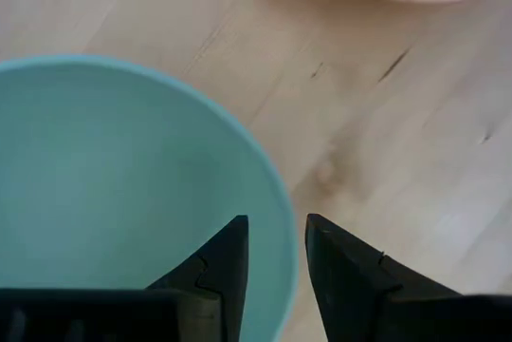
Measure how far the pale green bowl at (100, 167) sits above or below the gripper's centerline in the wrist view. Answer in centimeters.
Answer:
0.3cm up
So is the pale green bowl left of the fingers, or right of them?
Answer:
Left
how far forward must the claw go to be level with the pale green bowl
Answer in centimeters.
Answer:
~5.8cm
